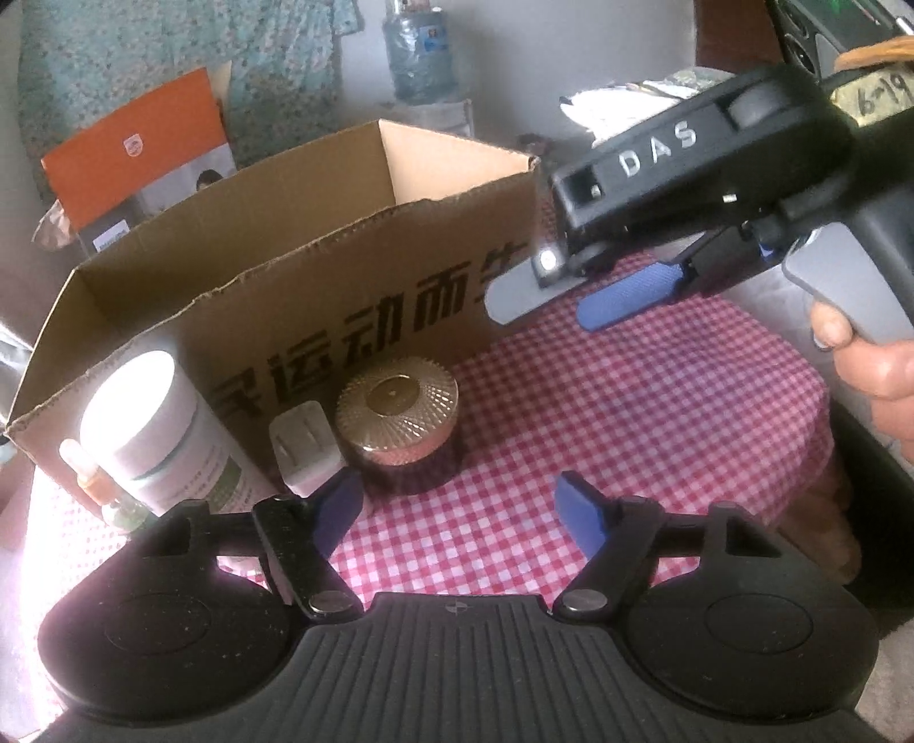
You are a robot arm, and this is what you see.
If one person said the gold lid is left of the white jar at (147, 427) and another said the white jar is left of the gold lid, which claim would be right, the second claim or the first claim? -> the second claim
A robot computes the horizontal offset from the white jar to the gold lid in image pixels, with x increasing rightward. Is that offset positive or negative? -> positive
